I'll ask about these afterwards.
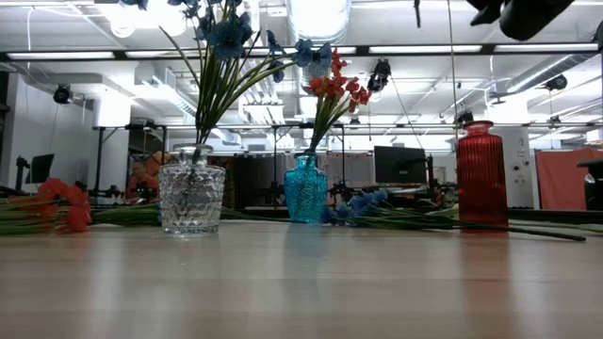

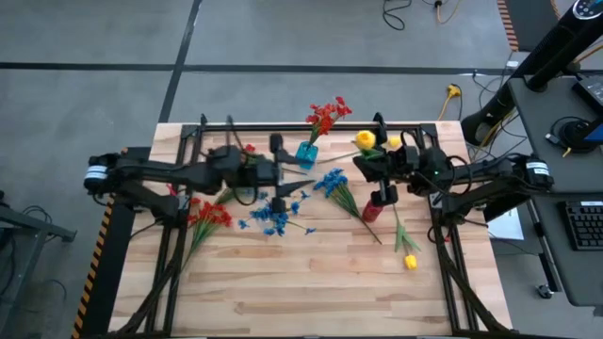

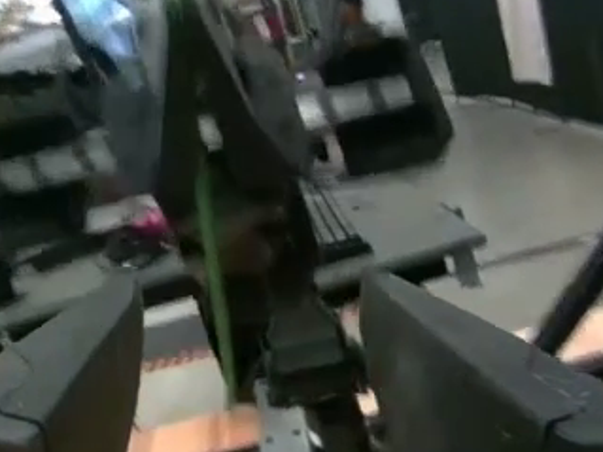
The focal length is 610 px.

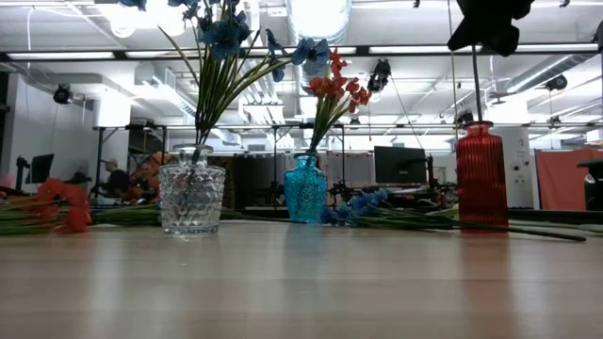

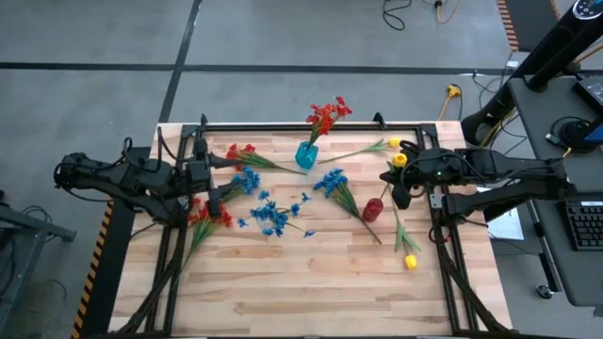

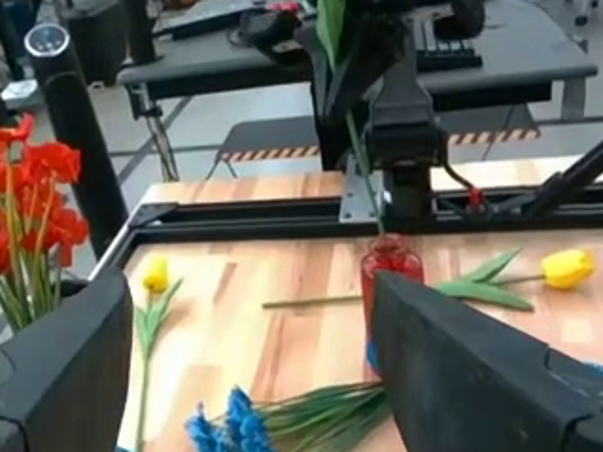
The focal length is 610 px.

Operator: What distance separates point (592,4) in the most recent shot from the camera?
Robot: about 4.11 m
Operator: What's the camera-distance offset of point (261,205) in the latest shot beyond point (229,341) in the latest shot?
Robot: about 0.20 m
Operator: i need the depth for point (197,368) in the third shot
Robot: about 2.61 m
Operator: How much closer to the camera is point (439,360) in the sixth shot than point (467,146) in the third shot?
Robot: 4.72 m
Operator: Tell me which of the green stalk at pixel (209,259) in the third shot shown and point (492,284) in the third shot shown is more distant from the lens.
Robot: point (492,284) in the third shot shown
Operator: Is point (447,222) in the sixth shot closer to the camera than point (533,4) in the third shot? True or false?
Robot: true
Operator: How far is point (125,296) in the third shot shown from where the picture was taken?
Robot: about 0.09 m
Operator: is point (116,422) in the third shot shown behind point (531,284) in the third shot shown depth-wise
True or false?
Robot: false
